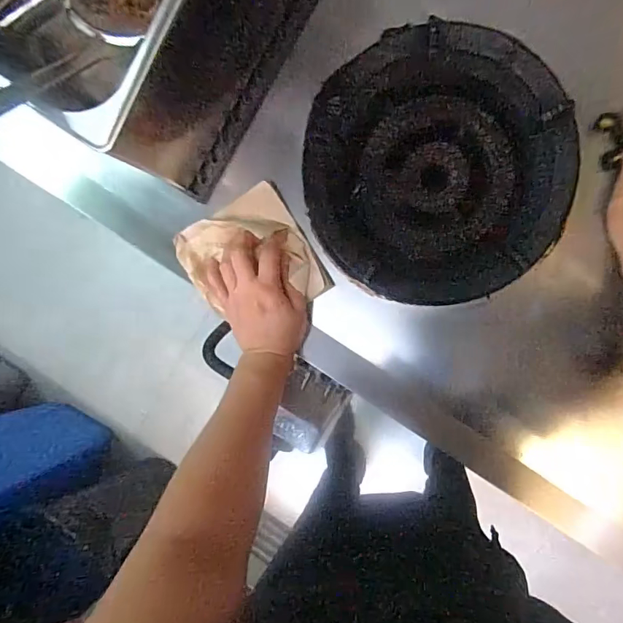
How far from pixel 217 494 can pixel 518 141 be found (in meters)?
0.457

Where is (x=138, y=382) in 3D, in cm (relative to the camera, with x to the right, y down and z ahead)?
(-57.9, 25.1, 160.6)

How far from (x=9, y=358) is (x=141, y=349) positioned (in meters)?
0.421

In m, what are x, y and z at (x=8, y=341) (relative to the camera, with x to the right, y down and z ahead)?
(-0.963, 0.106, 1.580)

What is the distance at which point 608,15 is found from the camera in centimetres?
55.4

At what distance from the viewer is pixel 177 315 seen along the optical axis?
1638 millimetres

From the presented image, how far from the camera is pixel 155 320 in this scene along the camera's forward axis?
5.356 ft

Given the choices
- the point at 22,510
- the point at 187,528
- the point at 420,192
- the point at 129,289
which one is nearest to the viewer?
the point at 187,528

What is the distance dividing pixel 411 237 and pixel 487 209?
0.088 metres

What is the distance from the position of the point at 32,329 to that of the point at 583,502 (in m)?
1.688

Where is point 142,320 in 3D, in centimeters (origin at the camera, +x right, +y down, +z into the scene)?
(-56.9, 4.1, 163.5)

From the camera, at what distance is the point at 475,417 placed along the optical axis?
20.24 inches

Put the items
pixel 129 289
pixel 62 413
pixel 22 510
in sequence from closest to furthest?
pixel 22 510
pixel 62 413
pixel 129 289

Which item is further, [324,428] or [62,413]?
[62,413]

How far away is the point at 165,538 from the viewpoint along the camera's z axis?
12.55 inches

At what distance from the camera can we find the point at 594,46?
57.1 centimetres

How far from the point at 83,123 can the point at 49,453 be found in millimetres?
1090

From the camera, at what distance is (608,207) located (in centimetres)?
43.0

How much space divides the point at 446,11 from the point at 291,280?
0.498 m

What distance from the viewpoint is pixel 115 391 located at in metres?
1.598

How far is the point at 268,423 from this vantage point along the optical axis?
1.441 ft

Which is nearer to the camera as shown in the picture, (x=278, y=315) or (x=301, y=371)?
(x=278, y=315)

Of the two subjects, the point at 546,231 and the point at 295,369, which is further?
the point at 295,369
